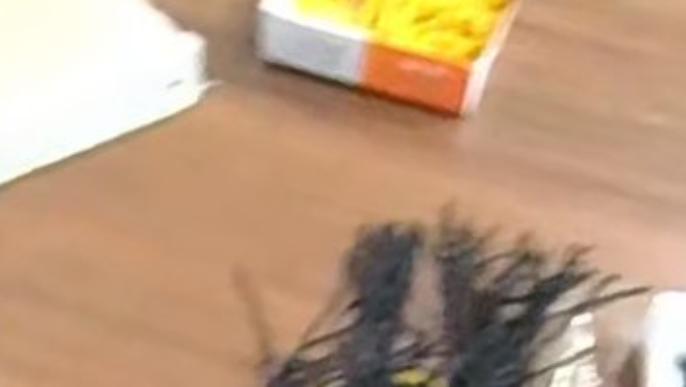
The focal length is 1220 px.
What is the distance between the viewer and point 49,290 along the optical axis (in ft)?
1.497

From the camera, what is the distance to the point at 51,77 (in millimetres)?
502

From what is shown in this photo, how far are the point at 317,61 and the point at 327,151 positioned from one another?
0.045 m

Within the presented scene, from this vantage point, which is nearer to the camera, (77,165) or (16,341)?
(16,341)

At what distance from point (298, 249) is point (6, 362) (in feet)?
0.393

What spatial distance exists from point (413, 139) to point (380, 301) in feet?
0.306

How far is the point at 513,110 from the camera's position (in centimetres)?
54.6

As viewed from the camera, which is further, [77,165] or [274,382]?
[77,165]

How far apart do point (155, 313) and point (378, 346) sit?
85 mm

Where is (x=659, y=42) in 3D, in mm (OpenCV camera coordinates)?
(149, -71, 586)

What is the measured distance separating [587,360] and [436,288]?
62mm

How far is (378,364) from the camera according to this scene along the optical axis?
1.439ft

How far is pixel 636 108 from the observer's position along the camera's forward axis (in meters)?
0.557

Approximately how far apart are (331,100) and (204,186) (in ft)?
0.260

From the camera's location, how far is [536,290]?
469mm

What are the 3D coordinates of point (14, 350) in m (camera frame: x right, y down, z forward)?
(-0.120, 0.057, 0.438)

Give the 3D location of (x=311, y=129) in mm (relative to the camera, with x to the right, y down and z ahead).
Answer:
(-14, -27, 524)

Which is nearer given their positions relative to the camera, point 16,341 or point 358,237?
point 16,341

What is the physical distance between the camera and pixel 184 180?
1.617 feet

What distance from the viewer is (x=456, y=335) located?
0.448 meters

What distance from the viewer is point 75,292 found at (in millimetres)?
457
